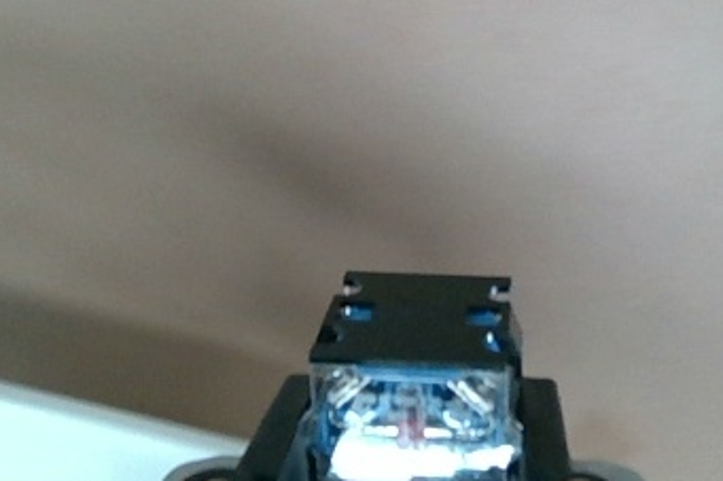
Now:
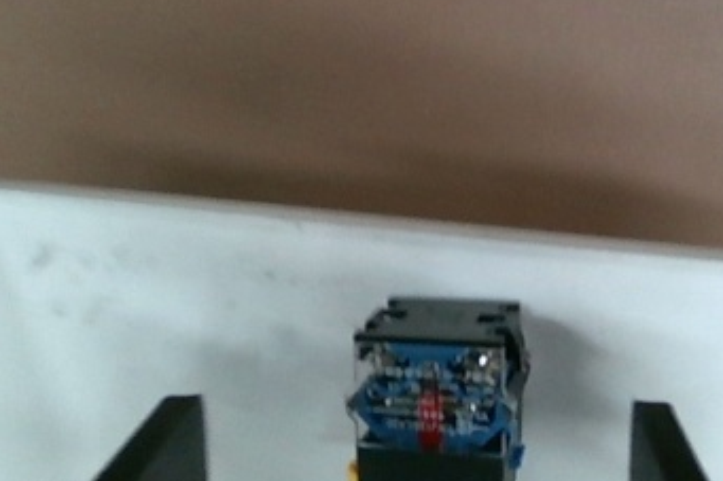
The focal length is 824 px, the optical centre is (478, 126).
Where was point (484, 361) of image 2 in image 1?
moved
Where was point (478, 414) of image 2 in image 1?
moved
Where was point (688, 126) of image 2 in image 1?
[274, 285]
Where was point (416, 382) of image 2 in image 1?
moved
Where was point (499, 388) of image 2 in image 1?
moved
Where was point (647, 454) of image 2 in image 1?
on the gripper
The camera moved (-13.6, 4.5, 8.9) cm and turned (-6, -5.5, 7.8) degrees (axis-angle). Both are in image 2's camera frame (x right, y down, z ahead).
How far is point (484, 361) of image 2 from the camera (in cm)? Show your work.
Same point in image 1: it moved, so can't triangulate
Depth ≈ 18.0 cm
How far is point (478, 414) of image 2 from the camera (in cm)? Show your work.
Same point in image 1: it moved, so can't triangulate
Depth ≈ 18.0 cm
